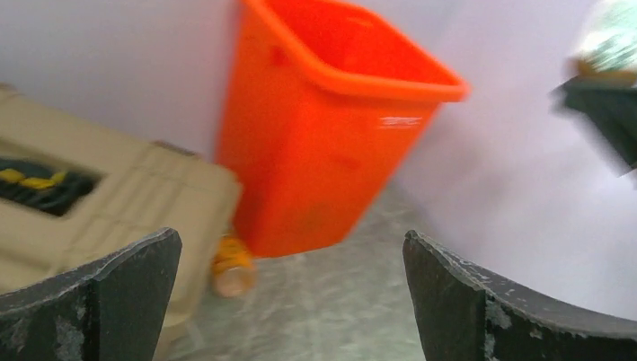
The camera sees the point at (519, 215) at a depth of 32.4in.
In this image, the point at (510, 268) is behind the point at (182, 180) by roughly 15.2in.
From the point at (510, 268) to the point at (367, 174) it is 17.1in.
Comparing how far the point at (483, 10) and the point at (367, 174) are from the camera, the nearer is the point at (367, 174).
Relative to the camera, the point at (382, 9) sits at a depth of 31.3in.
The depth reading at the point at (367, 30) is 29.1in.
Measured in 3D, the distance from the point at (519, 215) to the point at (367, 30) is 19.4in.
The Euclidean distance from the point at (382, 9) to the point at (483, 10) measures 9.0in.
